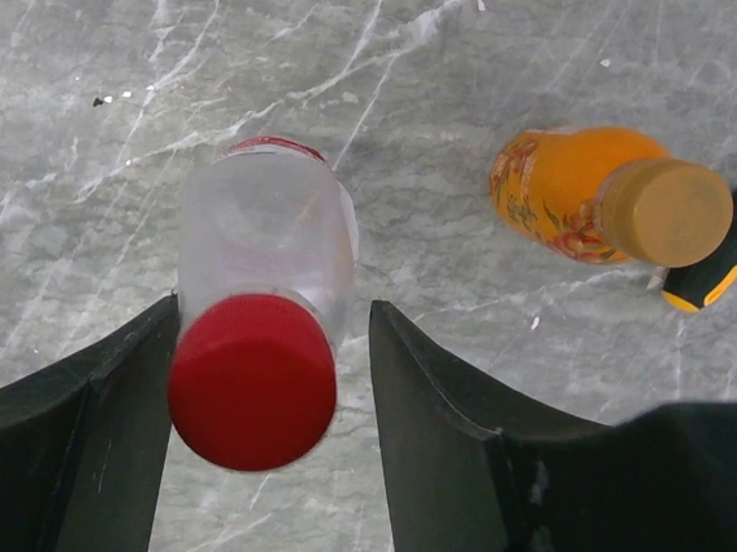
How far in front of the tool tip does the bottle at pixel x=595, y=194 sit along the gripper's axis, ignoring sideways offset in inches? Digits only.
3.1
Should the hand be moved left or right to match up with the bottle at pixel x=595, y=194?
right
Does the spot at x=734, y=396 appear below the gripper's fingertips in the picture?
yes
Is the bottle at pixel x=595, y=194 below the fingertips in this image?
no
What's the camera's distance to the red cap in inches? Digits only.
3.9
